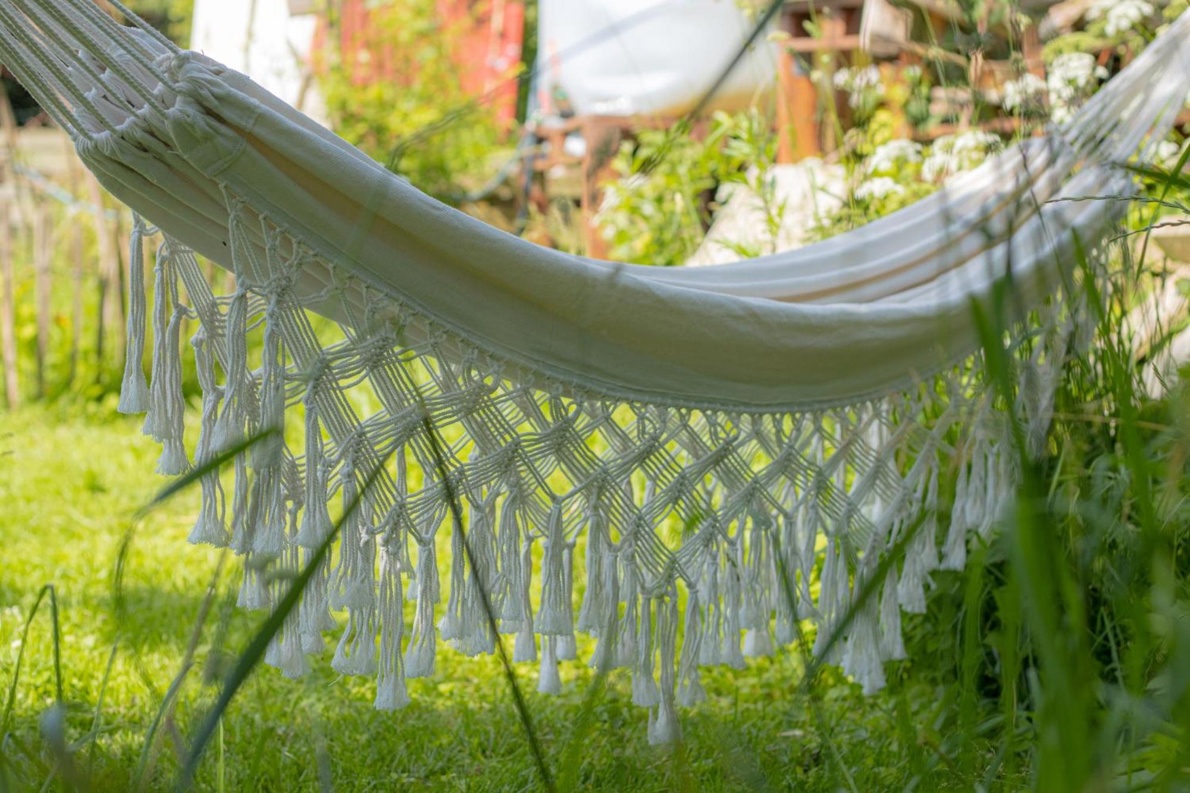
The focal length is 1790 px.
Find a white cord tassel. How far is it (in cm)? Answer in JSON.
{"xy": [165, 370], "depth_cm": 240.7}
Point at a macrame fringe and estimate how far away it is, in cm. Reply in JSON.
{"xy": [520, 518], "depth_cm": 267.0}
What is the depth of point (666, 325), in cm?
254.2
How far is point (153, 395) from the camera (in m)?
2.40
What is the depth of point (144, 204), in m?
2.38
